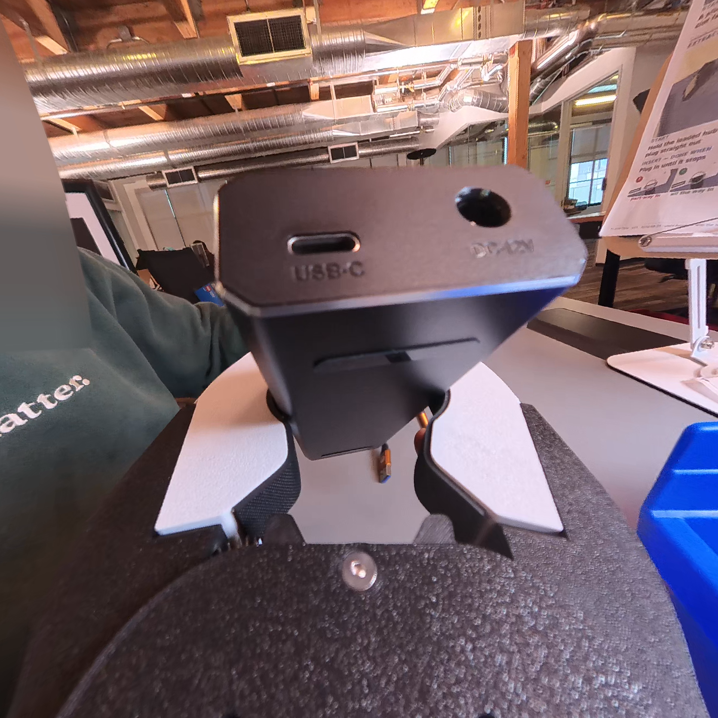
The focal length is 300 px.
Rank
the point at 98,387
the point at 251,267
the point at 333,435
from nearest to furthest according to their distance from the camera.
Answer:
the point at 251,267 < the point at 333,435 < the point at 98,387

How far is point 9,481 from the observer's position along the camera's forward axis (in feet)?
0.663

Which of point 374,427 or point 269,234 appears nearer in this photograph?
point 269,234

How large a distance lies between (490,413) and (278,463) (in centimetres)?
5.9

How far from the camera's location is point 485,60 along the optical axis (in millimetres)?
3538

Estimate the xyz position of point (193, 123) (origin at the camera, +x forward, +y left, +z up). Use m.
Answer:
(4.503, 2.479, 3.513)

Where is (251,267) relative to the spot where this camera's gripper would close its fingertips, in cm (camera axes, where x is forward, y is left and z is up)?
(-11.0, 1.2, 0.2)

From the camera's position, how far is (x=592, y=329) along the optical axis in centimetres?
53.0

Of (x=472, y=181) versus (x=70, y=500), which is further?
(x=70, y=500)

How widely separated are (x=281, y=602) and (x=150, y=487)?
1.61 inches

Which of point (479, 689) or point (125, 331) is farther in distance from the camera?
point (125, 331)

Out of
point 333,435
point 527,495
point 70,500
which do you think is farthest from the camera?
point 70,500

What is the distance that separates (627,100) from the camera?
370.2 centimetres

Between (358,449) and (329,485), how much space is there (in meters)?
0.168

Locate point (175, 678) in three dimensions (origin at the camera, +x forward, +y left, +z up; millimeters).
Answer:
(39, 24, -42)

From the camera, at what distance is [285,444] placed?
0.251 feet

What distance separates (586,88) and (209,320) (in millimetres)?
6214

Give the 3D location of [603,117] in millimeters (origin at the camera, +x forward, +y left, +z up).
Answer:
(4744, -3849, 3796)

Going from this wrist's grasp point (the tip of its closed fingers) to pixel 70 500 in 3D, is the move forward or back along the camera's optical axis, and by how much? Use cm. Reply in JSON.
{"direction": "forward", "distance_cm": 8.4}

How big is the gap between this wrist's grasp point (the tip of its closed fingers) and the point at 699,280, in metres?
0.449

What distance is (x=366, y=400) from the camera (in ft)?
0.251

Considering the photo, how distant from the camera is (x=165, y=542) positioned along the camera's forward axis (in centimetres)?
5.7

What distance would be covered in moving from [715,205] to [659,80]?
180 millimetres

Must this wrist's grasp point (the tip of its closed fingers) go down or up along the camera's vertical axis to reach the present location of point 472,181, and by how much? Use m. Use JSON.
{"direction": "up", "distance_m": 0.017}

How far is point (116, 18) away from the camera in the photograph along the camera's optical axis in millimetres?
3032

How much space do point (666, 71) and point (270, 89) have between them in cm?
525.5

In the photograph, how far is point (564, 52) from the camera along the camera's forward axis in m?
3.297
